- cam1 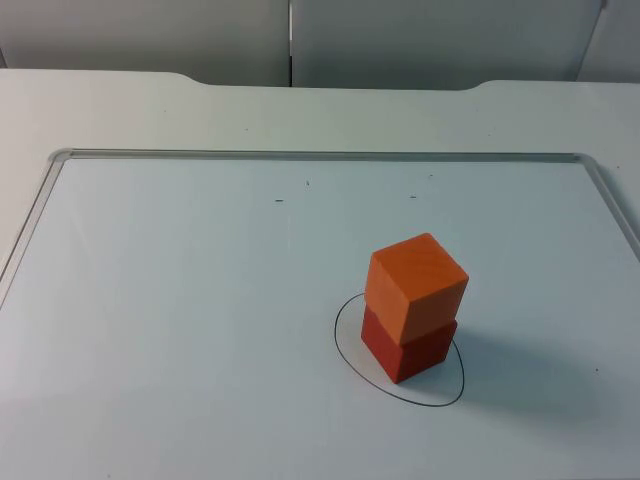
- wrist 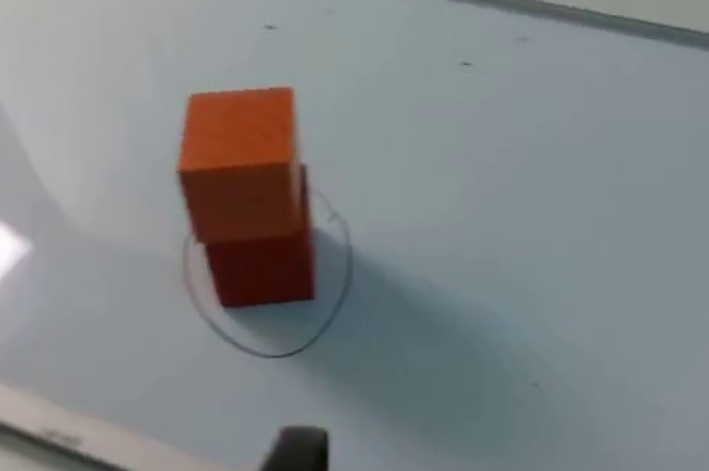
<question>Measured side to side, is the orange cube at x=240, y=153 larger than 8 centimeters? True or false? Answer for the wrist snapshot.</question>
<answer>False.</answer>
